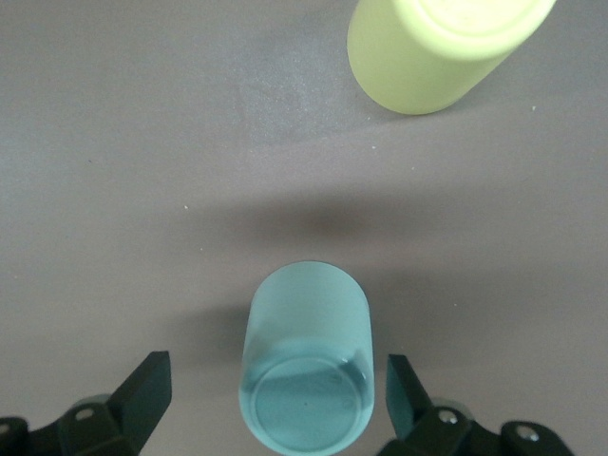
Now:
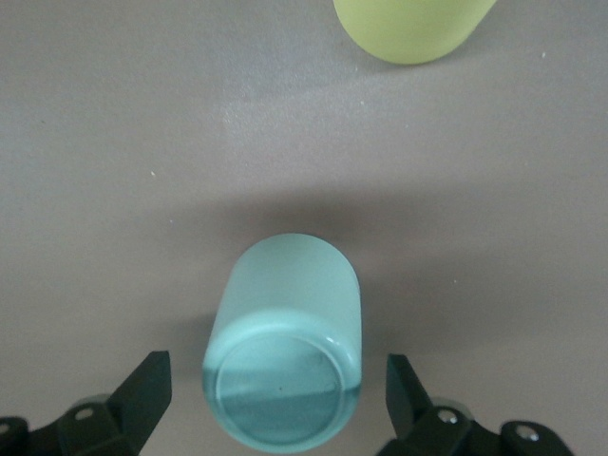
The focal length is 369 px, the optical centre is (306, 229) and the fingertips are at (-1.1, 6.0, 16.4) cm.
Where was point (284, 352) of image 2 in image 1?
[308, 373]
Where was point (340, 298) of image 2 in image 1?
[352, 323]
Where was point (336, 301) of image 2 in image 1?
[349, 326]
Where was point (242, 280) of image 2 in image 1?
[268, 306]
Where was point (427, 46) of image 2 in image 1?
[431, 103]
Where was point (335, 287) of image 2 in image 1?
[348, 312]
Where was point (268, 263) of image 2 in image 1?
[289, 291]
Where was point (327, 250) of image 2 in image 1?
[339, 277]
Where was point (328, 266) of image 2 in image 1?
[341, 293]
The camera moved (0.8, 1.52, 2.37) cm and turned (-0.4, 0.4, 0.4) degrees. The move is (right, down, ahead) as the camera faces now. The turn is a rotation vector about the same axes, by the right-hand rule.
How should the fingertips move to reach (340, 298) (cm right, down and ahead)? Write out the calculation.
In image 1: (352, 323)
Lens distortion: small
Without the rotation = (352, 323) rotated by (0.4, -0.4, -0.4) degrees = (350, 320)
Disparity in y = 320 - 298 = 22 px
Pixels from centre = 320 - 229 = 91 px
Depth = (focal length * move down - pixels from centre * move ahead) / disparity = (369 * 1.52 - 91 * 2.37) / 22 = (560.88 - 215.67) / 22 = 345.21 / 22 = 15.7 cm
Right of the camera = (x - centre x) * depth / focal length = (340 - 306) * 15.7 / 369 = 1.4 cm
Down from the camera = (y - centre y) * depth / focal length = (298 - 229) * 15.7 / 369 = 2.9 cm
Offset = (right, down, depth) - fingertips = (1.4, 2.9, 15.7) - (-1.1, 6.0, 16.4) = (2.5, -3.1, -0.7) cm
Would the fingertips close on that exact spot? no
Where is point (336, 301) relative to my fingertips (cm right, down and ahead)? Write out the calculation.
In image 1: (349, 326)
Lens distortion: small
Without the rotation = (349, 326) rotated by (0.4, -0.4, -0.4) degrees = (347, 323)
Disparity in y = 323 - 301 = 22 px
Pixels from centre = 323 - 229 = 94 px
Depth = (focal length * move down - pixels from centre * move ahead) / disparity = (369 * 1.52 - 94 * 2.37) / 22 = (560.88 - 222.78) / 22 = 338.1 / 22 = 15.4 cm
Right of the camera = (x - centre x) * depth / focal length = (336 - 306) * 15.4 / 369 = 1.3 cm
Down from the camera = (y - centre y) * depth / focal length = (301 - 229) * 15.4 / 369 = 3.0 cm
Offset = (right, down, depth) - fingertips = (1.3, 3.0, 15.4) - (-1.1, 6.0, 16.4) = (2.4, -3.0, -1.0) cm
Would the fingertips close on that exact spot? no
